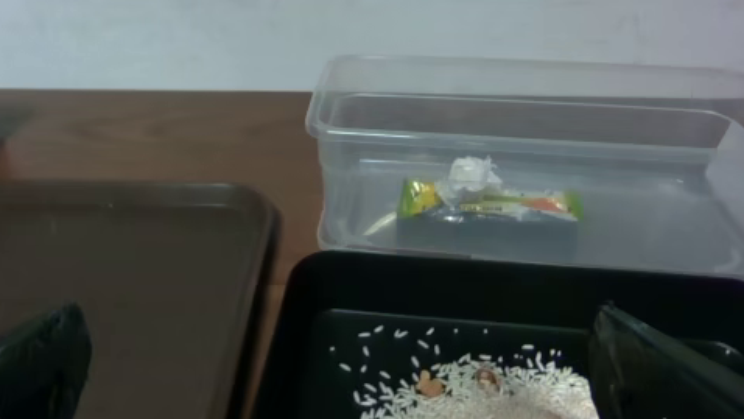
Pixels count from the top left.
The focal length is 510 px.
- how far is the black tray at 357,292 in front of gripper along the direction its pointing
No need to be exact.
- 181 mm.
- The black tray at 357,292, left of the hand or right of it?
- Right.
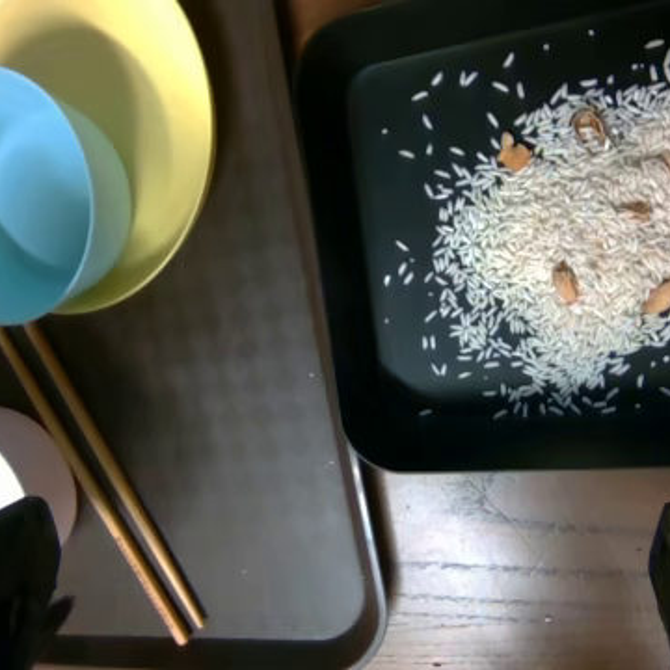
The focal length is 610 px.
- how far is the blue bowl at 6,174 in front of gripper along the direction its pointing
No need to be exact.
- 262 mm.
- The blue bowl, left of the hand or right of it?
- Left.
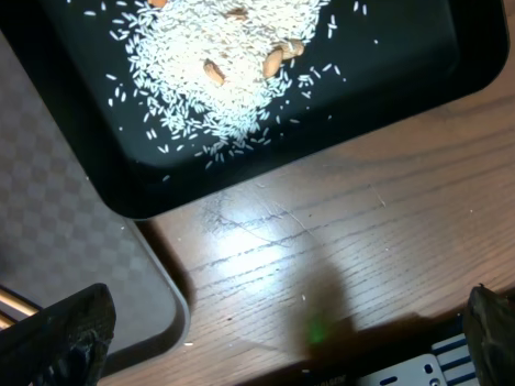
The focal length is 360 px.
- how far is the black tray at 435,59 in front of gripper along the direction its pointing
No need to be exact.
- 193 mm.
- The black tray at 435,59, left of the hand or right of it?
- Right.
